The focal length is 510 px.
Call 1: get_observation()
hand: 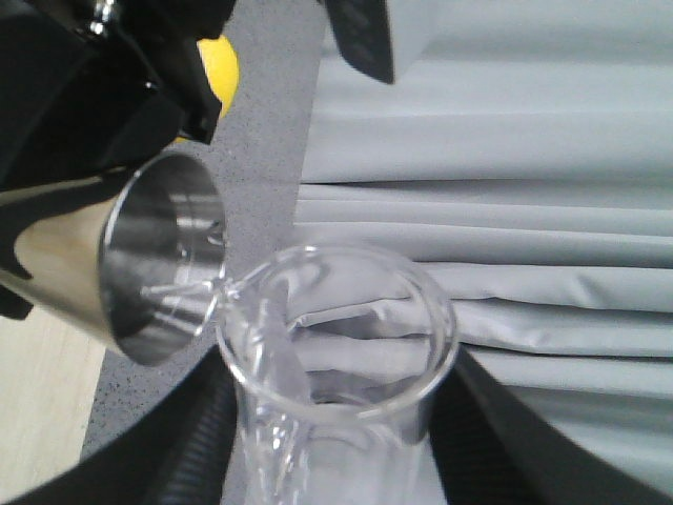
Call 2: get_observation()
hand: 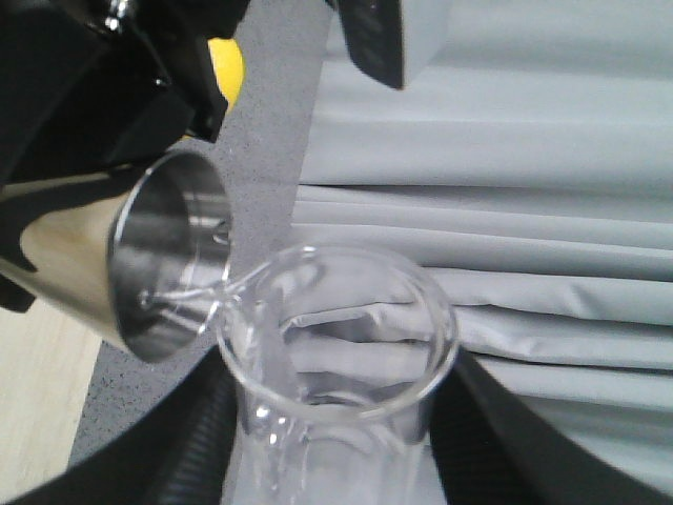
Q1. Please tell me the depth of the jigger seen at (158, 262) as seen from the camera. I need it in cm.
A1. 11.2 centimeters

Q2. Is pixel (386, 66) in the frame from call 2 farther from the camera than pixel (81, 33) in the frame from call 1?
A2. Yes

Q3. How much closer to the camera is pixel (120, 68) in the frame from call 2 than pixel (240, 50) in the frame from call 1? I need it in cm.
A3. 35.5 centimeters

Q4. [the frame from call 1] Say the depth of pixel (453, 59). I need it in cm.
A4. 71.3 centimeters

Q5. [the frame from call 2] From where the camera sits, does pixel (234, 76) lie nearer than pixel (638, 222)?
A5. Yes

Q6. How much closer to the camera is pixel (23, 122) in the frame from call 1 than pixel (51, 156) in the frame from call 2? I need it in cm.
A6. 2.1 centimeters

